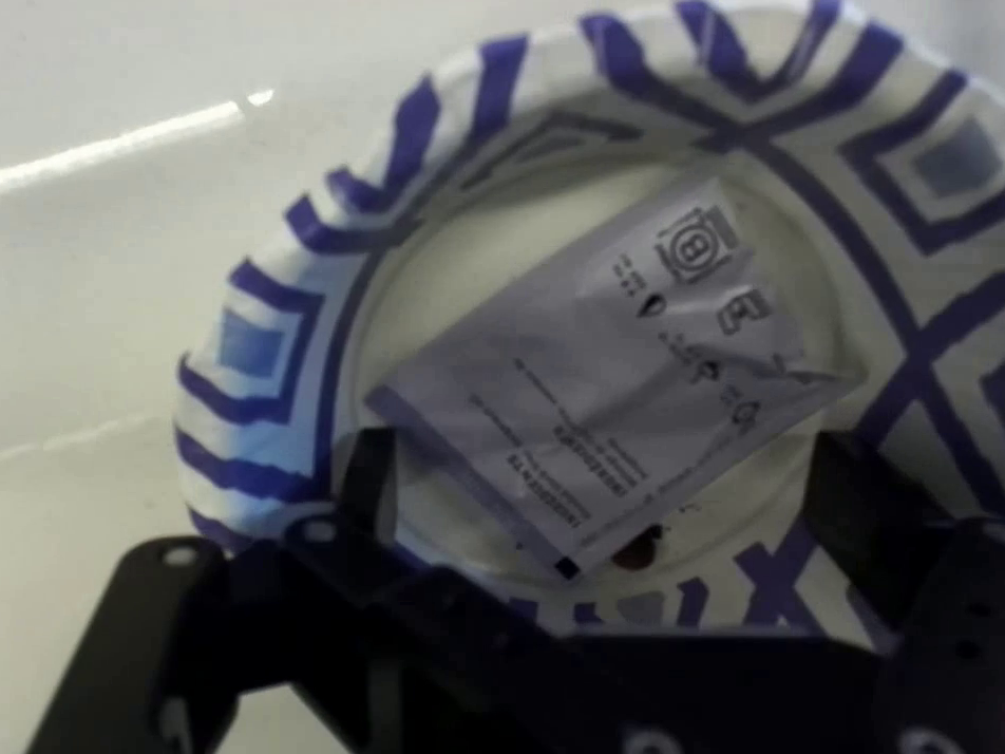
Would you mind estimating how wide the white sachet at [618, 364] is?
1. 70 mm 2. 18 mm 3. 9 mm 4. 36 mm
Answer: 1
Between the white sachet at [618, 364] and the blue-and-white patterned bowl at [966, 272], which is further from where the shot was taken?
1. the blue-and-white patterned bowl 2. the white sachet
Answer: 2
